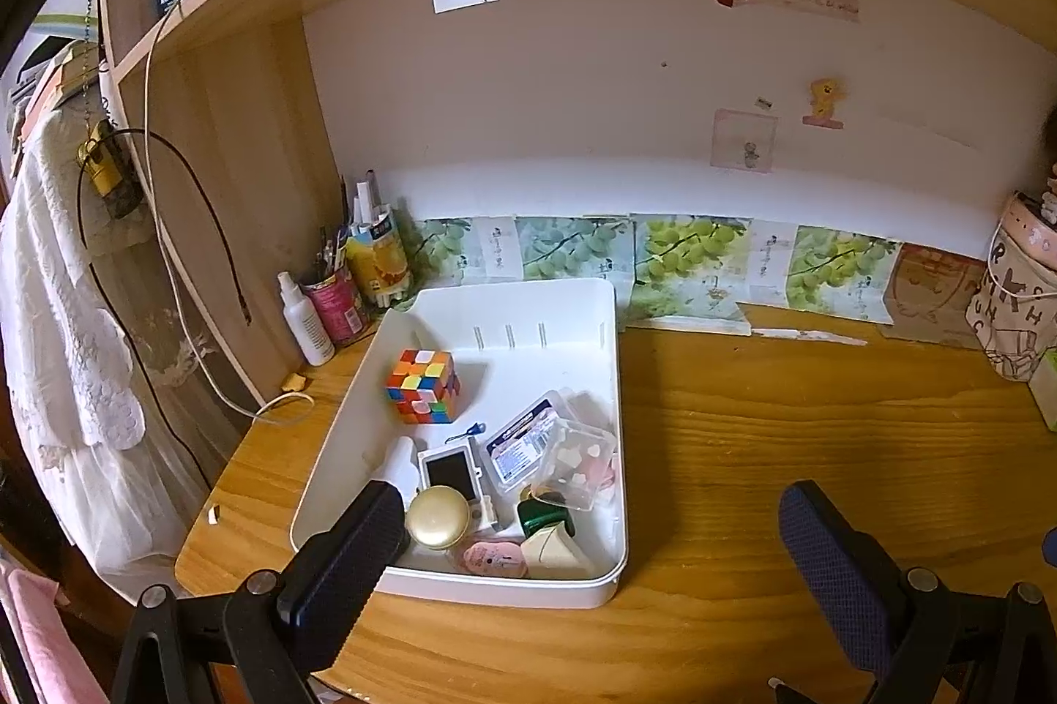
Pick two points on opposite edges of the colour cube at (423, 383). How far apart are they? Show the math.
Actual size ≈ 7.6 cm
Opposite edges: (423, 350), (423, 423)
Size in pixels = 423 − 350 = 73 px
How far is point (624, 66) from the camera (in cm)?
42.6
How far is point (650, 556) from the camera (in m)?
0.33
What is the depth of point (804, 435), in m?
0.41
